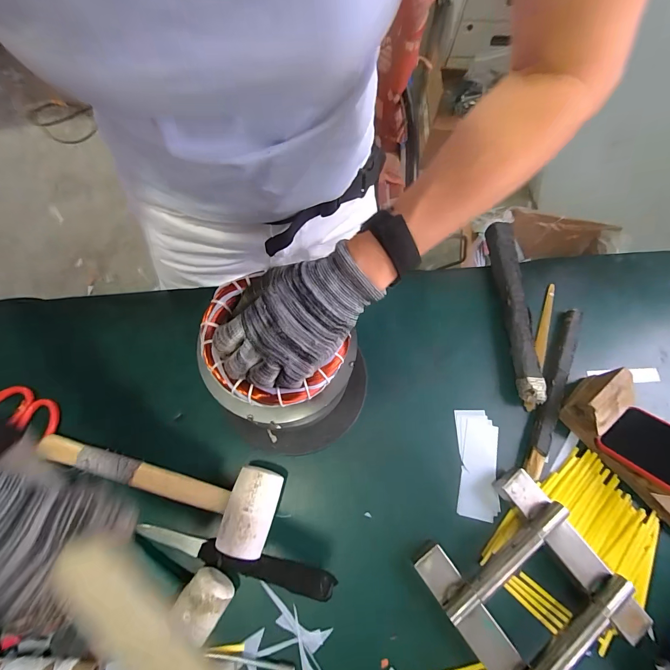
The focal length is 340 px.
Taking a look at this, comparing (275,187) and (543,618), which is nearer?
(275,187)

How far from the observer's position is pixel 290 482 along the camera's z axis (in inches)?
16.92

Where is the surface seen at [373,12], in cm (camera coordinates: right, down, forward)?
(2.1, -17.8, 18.6)

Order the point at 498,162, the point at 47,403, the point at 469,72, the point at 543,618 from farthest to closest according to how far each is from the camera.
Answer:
the point at 469,72 → the point at 47,403 → the point at 543,618 → the point at 498,162

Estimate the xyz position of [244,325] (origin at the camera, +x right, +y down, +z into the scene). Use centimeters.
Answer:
(-7.2, -0.8, 26.8)

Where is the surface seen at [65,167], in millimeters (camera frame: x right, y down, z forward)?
(-1144, -711, 1431)

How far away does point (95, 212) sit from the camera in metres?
1.34

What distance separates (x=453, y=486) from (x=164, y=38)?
0.50 m

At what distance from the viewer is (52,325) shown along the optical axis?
0.50m

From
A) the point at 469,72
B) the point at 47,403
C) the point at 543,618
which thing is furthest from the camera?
the point at 469,72

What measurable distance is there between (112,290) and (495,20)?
168.9 cm

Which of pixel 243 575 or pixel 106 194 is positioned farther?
pixel 106 194

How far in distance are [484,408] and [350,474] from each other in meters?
0.21

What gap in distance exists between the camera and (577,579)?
0.38 m

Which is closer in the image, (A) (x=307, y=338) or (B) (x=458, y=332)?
(A) (x=307, y=338)

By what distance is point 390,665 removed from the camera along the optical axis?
14.56 inches

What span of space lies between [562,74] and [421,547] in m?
0.47

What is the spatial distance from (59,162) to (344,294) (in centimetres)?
179.9

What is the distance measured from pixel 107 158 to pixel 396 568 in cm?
181.5

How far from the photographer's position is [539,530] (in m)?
0.38

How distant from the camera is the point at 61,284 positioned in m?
1.35

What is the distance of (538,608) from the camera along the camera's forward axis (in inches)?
15.68

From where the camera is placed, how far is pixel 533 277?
1.753 ft
